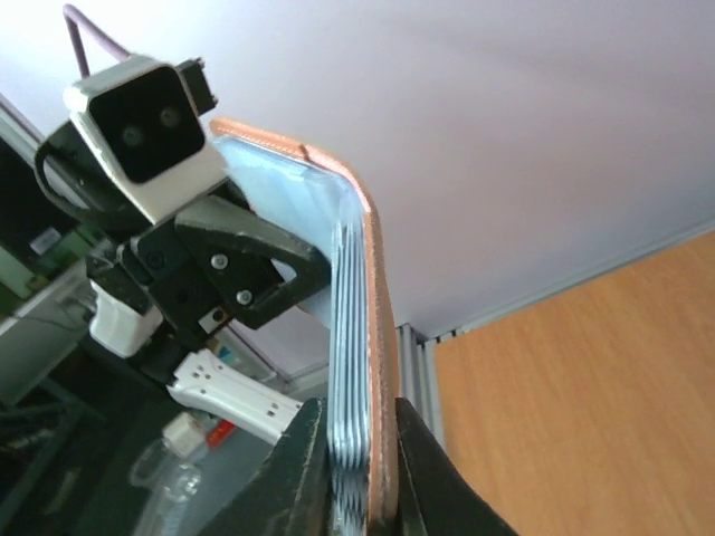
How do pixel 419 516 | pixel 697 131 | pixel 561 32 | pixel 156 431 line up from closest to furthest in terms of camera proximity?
pixel 419 516, pixel 561 32, pixel 697 131, pixel 156 431

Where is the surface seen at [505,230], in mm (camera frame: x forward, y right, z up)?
(684, 235, 53)

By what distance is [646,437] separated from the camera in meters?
0.450

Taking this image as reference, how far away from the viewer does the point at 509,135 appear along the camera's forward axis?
23.70 inches

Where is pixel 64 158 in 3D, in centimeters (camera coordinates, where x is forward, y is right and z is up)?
(24.7, -16.5, 6.1)

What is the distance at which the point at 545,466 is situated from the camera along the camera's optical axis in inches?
19.12

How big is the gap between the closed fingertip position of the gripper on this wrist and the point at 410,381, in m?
0.633

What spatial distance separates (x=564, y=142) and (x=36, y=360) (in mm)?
977

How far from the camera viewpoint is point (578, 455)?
1.560ft

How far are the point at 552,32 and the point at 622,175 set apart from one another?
0.230m

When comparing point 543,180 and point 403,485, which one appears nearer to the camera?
point 403,485

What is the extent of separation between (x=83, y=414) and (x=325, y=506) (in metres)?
3.847

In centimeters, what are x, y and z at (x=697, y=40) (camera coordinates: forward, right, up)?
(52.5, 41.4, 27.0)

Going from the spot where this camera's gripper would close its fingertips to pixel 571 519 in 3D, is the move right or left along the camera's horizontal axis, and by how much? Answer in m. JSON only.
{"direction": "right", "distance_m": 0.216}

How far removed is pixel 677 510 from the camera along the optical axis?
39.3cm

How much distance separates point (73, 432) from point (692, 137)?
381.6 cm

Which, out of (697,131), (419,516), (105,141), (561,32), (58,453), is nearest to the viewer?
(419,516)

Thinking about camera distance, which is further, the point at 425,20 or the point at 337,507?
the point at 425,20

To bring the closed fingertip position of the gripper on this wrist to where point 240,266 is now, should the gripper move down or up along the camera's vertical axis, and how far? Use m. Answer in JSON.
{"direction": "up", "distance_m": 0.033}

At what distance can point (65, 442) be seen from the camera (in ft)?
10.001

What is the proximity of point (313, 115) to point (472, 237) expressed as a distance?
0.305m

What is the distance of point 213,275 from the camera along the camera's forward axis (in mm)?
198

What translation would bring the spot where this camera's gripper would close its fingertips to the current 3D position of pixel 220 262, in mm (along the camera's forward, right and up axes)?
(102, -61, 35)

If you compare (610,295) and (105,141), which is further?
(610,295)

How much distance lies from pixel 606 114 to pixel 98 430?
3.636 m

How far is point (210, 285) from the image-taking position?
0.219 m

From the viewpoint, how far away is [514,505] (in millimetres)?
474
